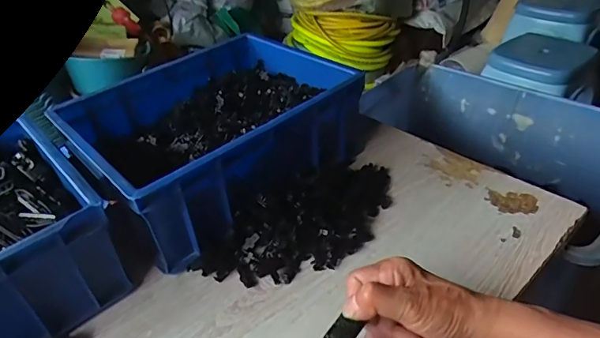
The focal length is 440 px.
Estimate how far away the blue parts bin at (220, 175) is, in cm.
61.8
